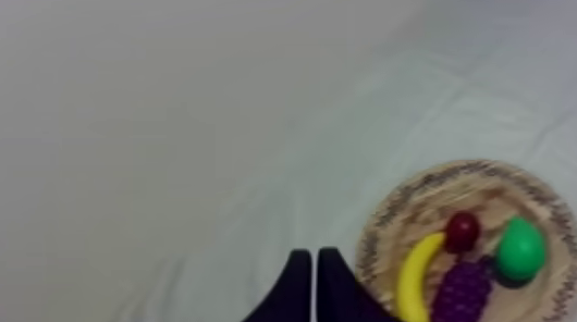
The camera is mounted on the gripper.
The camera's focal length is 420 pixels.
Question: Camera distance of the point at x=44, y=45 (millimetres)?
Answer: 453 millimetres

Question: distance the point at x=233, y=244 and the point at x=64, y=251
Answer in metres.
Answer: 0.279 metres

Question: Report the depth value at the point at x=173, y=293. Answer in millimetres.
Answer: 666 millimetres

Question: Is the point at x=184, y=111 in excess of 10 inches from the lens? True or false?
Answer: true

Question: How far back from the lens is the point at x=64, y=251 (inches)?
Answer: 22.5 inches

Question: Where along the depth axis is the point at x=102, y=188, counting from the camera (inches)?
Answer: 23.0 inches

